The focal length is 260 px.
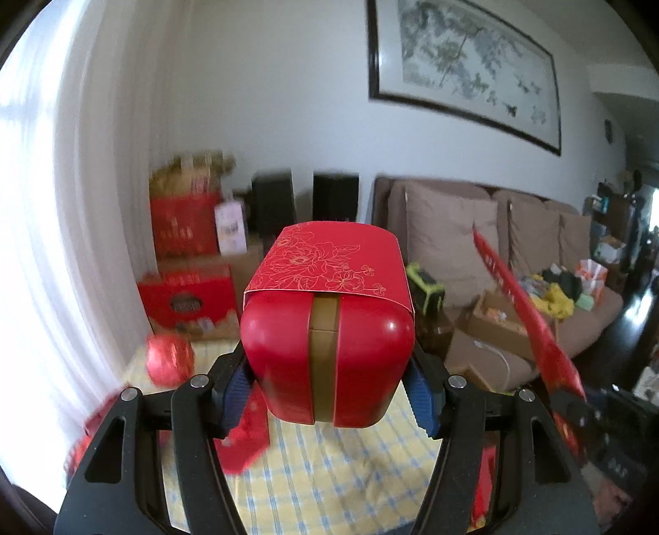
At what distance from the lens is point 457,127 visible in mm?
1124

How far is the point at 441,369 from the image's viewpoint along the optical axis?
0.082 metres

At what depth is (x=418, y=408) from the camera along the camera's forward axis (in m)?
0.078

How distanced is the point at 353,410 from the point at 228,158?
3.205ft

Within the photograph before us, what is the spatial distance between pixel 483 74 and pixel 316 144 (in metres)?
1.167

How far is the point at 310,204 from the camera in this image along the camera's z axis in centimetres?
118.3

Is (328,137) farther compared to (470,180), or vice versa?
(470,180)

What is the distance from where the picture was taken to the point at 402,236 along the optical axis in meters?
1.067

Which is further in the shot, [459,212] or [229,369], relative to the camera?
[459,212]

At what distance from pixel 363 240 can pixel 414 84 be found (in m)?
1.350

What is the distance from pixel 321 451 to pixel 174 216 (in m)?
0.763

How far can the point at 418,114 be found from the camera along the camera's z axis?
107.7cm

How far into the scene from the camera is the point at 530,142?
119.8 cm

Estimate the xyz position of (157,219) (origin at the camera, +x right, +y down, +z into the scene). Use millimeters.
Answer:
(-561, -154, 686)

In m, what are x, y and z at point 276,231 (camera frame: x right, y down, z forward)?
(-0.195, -0.132, 0.915)

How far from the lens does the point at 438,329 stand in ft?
1.987

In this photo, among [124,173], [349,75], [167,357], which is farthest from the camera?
[349,75]

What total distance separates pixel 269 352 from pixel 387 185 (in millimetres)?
1184

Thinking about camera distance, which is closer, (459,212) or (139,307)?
(139,307)

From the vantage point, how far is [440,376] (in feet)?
0.257

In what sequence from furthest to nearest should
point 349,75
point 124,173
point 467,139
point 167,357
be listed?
point 467,139 > point 349,75 > point 124,173 > point 167,357

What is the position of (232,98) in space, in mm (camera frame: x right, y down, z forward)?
(-432, -753, 893)

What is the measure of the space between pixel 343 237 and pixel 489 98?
1.688 meters
